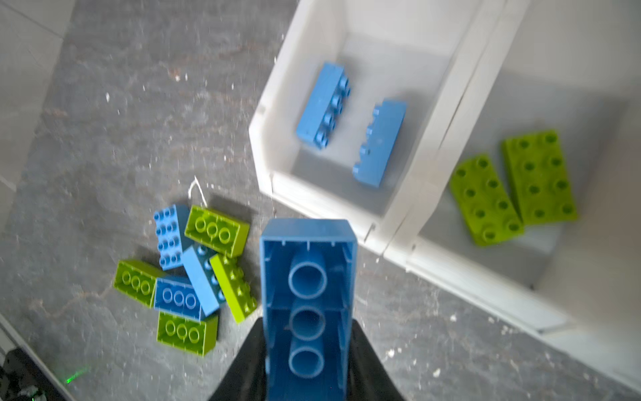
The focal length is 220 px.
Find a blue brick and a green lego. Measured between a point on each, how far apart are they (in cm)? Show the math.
Blue brick: pixel (388, 113), depth ≈ 17.5 cm
Green lego: pixel (212, 229), depth ≈ 23.9 cm
Gap in the image plane ≈ 18.9 cm
Depth gap = 23.9 - 17.5 = 6.4 cm
Straight-line distance = √(gap in the image plane² + depth gap²) = √(18.9² + 6.4²) = 20.0 cm
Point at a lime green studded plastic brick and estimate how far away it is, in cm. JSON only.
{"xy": [492, 220], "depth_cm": 16.8}
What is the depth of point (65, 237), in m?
0.337
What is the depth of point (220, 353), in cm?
24.8
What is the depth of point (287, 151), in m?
0.204
